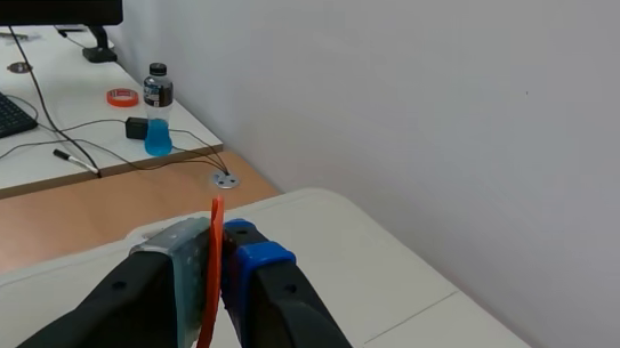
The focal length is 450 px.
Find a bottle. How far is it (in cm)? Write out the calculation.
Position in the image: (156, 86)
Edge pixels: (158, 63), (158, 155)
Span in pixels = 155 - 63 = 92 px
Physical span ≈ 22.5 cm
Distance from the camera = focal length × physical span / span in pixels = 450 × 22.5 / 92 = 110.1 cm
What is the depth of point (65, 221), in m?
0.91
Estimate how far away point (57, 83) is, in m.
1.36
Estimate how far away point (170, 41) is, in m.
1.31
